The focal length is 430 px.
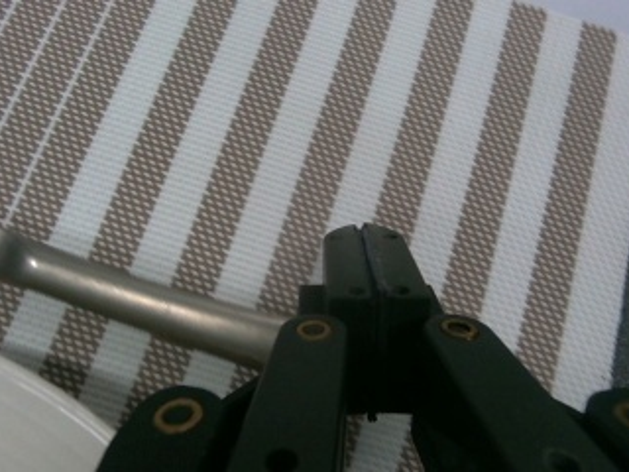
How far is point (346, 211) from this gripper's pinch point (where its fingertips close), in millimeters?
14

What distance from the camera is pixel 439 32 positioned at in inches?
5.04

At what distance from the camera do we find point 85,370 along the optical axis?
104mm

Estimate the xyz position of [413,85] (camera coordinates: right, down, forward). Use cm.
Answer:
(2.9, -4.4, 12.4)

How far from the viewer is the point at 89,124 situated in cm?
11.7

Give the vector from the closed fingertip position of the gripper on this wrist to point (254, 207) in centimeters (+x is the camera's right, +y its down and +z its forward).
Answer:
(-2.6, -1.4, 0.2)

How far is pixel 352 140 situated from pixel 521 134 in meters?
0.050

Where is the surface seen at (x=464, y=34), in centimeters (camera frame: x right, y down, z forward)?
(4.6, -6.1, 12.9)

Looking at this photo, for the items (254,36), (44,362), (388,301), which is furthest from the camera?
(254,36)

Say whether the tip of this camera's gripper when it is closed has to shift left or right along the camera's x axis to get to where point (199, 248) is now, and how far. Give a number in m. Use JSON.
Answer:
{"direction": "left", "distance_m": 0.040}

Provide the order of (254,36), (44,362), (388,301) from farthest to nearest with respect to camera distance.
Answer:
(254,36), (44,362), (388,301)

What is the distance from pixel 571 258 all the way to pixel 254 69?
103 mm

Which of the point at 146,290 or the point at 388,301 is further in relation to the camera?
the point at 146,290

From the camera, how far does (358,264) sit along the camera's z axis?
83 millimetres

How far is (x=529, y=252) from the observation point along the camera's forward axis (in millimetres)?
116

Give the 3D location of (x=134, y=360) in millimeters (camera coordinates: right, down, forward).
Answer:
(-44, 31, 105)

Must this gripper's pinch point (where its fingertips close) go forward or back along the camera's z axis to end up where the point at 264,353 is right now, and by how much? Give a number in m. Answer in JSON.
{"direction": "back", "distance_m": 0.017}

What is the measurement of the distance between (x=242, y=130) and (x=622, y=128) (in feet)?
0.367

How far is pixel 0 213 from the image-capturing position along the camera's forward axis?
111mm

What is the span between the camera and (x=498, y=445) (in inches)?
1.89

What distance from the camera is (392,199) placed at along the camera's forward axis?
11.7 cm

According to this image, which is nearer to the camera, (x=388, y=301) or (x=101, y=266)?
(x=388, y=301)

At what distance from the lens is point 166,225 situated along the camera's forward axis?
11.2 centimetres

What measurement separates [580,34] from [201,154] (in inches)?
4.78

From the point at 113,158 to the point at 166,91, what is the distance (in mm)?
24

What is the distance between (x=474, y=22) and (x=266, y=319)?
0.108m
